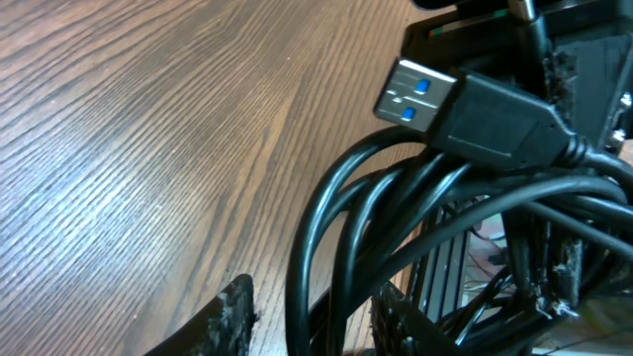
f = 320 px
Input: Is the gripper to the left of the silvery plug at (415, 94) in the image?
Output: Yes
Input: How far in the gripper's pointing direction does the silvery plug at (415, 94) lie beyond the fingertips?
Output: 20 millimeters
